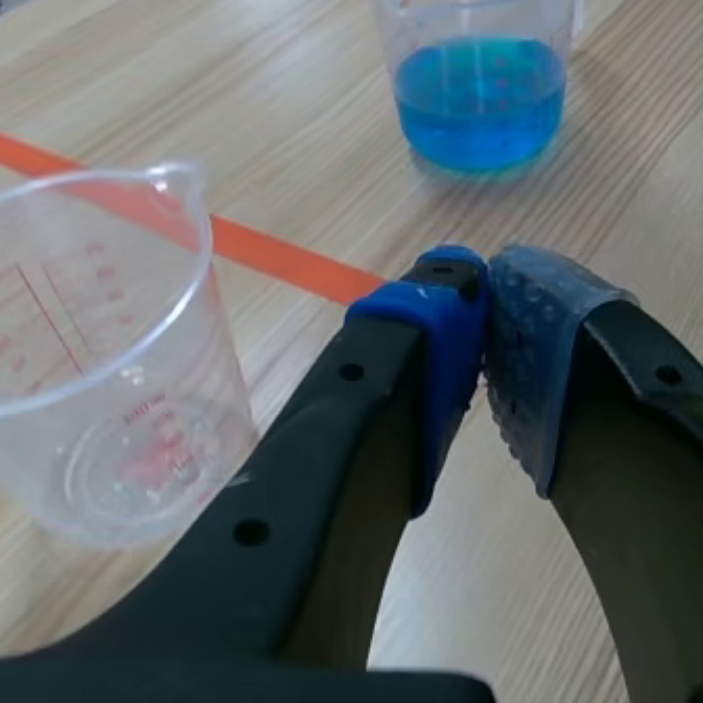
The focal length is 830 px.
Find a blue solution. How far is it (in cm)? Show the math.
Location: (475, 97)
Edges: (398, 104), (561, 104)
Size in the image = 561 - 398 = 163 px
True size: about 7.2 cm
Depth = focal length * true size / size in the image = 830 * 7.2 / 163 = 36.7 cm
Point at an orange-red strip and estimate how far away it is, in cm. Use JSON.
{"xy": [319, 275], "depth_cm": 33.6}
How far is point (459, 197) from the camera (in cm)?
36.4
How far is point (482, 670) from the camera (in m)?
0.213
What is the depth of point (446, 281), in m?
0.108
